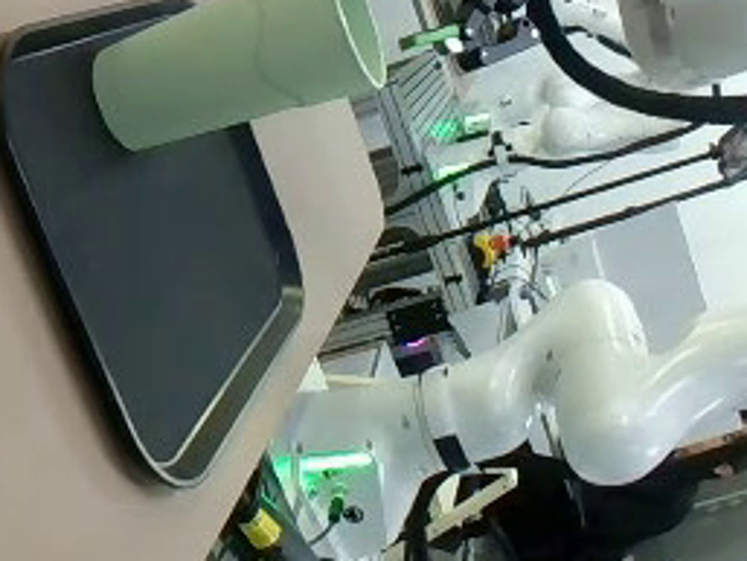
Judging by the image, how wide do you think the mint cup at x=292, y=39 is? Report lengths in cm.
6.7cm

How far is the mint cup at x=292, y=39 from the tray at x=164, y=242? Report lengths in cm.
16.5cm

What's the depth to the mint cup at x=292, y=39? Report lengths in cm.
54.5cm

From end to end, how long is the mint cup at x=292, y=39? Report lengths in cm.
16.5cm

